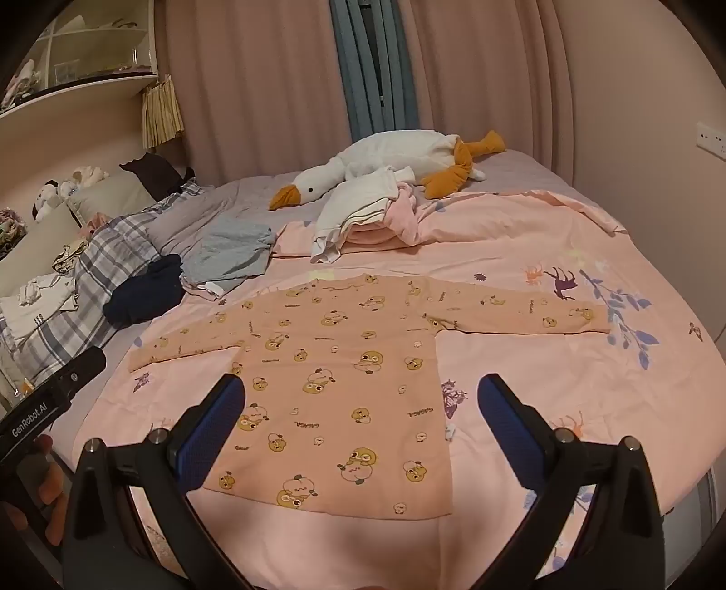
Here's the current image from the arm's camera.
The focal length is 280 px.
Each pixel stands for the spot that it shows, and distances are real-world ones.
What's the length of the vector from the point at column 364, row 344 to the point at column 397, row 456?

8.0 inches

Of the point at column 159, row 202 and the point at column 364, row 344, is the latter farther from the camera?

nope

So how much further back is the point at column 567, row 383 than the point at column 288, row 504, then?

2.4 inches

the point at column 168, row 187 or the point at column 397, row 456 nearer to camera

the point at column 397, row 456

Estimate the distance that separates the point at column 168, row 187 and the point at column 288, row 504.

60.7 inches

